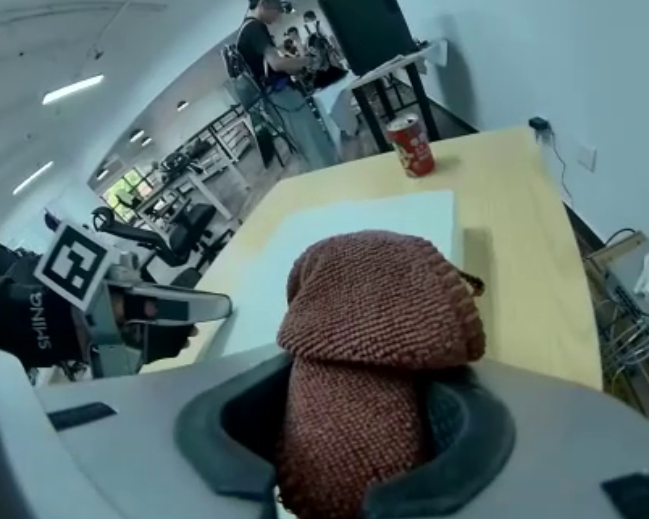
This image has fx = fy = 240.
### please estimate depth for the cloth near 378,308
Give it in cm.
7.2

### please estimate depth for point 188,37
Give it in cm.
294.6

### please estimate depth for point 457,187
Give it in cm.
28.7

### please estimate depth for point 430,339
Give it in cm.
6.5

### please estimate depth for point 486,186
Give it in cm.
26.0

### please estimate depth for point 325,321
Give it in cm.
7.6

